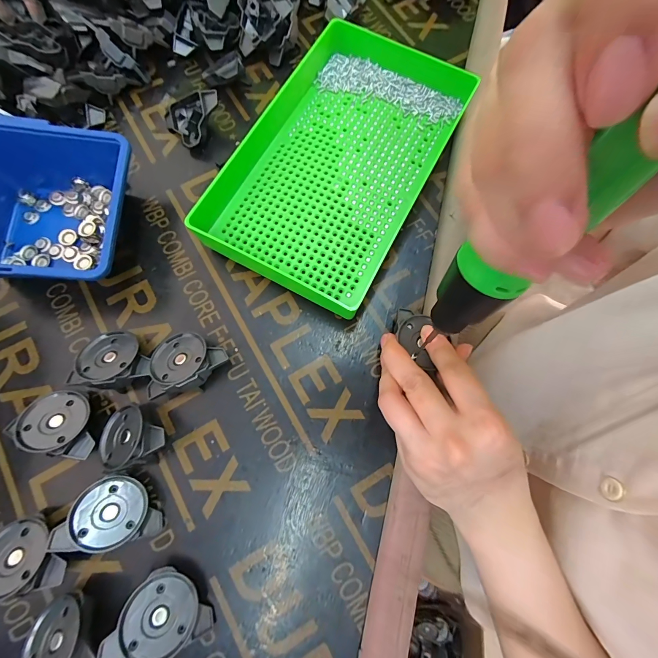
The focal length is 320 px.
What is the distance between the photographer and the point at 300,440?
0.24m

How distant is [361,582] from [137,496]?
0.541 feet

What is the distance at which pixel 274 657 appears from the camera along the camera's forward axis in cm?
21.2

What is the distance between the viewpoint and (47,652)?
0.645 feet

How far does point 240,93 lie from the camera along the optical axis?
0.32 m

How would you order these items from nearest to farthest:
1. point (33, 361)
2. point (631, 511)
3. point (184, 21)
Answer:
point (631, 511) → point (33, 361) → point (184, 21)

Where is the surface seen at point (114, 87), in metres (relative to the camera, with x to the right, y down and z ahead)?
(-0.202, -0.227, 0.301)

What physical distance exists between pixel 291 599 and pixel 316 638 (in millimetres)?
29

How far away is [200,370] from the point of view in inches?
9.08

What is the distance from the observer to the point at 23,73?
0.901 ft

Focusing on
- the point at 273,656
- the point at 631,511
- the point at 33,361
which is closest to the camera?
the point at 631,511

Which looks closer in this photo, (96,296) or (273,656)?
(273,656)

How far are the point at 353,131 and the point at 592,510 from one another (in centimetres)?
34.2

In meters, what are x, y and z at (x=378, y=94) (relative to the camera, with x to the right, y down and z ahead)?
(0.048, -0.223, 0.301)

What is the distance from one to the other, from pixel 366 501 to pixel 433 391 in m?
0.10

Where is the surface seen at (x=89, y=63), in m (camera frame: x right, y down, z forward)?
(-0.235, -0.261, 0.314)

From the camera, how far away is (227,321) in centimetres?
26.3

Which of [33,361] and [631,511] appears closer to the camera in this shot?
[631,511]

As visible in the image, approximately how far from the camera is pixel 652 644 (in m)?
0.16

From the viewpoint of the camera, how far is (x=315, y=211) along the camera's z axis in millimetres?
273

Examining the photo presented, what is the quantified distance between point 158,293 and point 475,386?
25.3 cm

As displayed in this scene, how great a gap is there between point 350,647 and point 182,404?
20.2 cm

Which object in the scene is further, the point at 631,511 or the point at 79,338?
the point at 79,338
